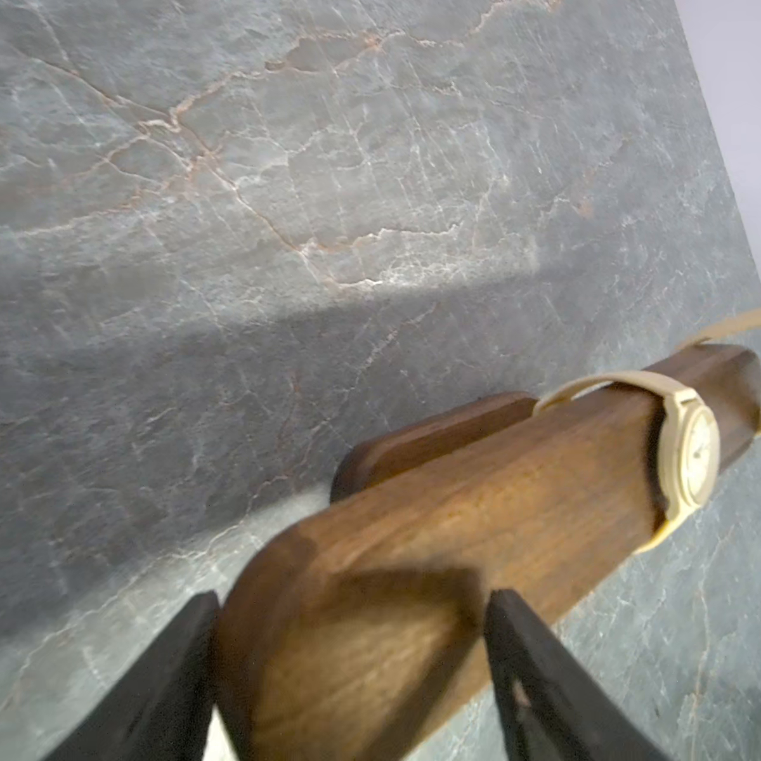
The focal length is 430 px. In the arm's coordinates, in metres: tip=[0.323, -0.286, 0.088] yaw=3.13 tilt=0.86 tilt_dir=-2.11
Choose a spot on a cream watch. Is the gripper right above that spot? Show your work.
Cream watch: pixel (689, 439)
Going straight down, the gripper lands at: (346, 616)
Gap right in the image ≈ 0.103 m
Gap up in the image ≈ 0.039 m
Image right, in the arm's axes = (cos(yaw), sin(yaw)) = (cos(3.13), sin(3.13)) = (-1.000, 0.012)
Image up, in the arm's axes = (-sin(yaw), cos(yaw)) = (-0.012, -1.000)
Move = gap right * image right + gap up * image up = 0.103 * (-1.000, 0.012) + 0.039 * (-0.012, -1.000) = (-0.103, -0.038) m
New position = tip + move = (0.323, -0.286) + (-0.103, -0.038) = (0.220, -0.324) m
Distance to move = sqrt((-0.103)^2 + (-0.038)^2) = 0.110 m
Lined up (within 0.02 m)? 0.110 >= 0.02, so no
